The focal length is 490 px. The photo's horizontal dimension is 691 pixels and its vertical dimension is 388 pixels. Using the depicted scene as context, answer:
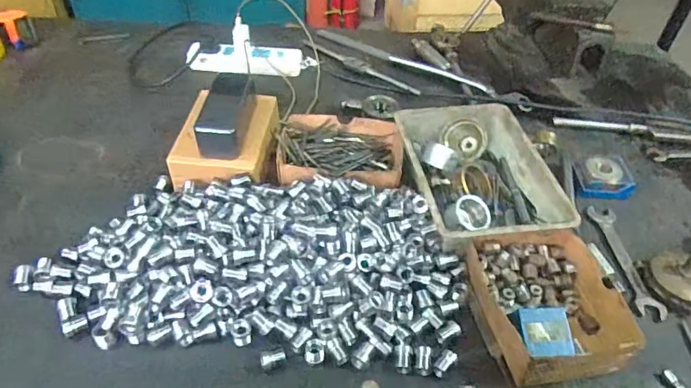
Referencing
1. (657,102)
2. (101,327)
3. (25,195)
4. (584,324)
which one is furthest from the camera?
(657,102)

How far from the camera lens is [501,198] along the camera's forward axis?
66.3 cm

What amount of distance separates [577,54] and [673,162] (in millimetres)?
229

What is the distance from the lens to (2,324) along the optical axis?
521 mm

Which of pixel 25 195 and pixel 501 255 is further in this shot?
pixel 25 195

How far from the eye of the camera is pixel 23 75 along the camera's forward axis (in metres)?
0.87

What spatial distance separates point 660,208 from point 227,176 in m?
0.61

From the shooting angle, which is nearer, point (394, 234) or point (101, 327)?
point (101, 327)

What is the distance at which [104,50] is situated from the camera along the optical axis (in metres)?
0.93

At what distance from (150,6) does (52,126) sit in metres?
1.65

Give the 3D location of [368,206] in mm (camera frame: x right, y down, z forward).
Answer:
(29, 16, 608)

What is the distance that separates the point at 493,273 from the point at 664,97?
599 millimetres

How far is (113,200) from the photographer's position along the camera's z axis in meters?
0.68

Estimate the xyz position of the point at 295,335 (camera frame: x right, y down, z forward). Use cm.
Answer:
(-5.2, 14.7, 50.9)

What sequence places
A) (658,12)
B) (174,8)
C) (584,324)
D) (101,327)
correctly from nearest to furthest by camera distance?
(101,327) → (584,324) → (658,12) → (174,8)

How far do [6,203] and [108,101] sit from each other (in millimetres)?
239

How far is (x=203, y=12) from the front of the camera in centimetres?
221.2

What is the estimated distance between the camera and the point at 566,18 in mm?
824

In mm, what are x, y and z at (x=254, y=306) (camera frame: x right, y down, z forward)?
(-99, 122, 534)

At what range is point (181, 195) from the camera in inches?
24.56

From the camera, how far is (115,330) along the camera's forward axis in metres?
0.50

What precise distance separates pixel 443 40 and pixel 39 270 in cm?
80.7

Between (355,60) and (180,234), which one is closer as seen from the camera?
(180,234)
